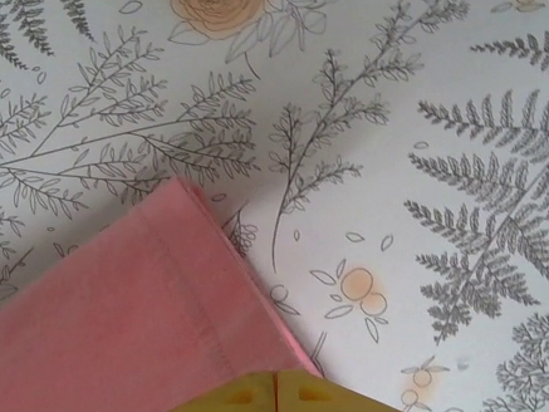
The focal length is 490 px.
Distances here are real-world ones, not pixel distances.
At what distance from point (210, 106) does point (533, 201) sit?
0.128 m

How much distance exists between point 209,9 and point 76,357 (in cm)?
14.6

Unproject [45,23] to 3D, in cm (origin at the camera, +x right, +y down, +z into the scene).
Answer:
(-9.3, -7.5, 19.8)

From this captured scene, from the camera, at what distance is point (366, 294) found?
188mm

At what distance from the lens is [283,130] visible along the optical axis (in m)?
0.191

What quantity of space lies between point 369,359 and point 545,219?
3.33 inches

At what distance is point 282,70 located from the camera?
191 millimetres

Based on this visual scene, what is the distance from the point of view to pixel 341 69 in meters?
0.189

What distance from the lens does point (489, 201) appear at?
0.185m

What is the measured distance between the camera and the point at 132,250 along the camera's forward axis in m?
0.191

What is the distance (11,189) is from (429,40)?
176 millimetres

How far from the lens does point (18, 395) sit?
189 millimetres

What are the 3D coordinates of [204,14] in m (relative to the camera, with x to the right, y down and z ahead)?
(-0.028, -0.076, 0.193)

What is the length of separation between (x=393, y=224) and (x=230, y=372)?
3.28 inches

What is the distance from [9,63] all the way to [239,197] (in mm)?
110

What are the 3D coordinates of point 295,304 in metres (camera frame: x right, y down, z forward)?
(0.008, 0.038, 0.190)

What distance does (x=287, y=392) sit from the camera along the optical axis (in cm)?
8.0

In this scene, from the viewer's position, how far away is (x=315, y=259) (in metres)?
0.190
